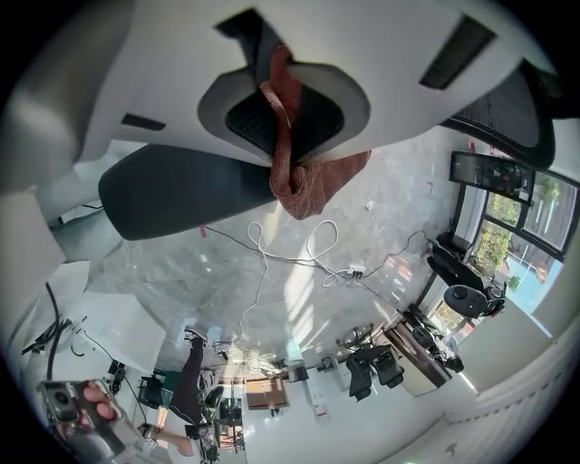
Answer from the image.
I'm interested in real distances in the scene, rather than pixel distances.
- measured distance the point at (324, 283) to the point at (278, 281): 0.453 m
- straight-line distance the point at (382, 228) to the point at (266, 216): 1.042 m
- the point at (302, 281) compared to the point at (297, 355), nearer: the point at (302, 281)
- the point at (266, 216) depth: 0.878 m
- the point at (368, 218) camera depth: 1.051 m
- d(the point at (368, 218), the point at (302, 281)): 0.787 m
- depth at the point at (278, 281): 1.107 m
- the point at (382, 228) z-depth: 1.130 m
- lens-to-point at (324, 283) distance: 1.236 m
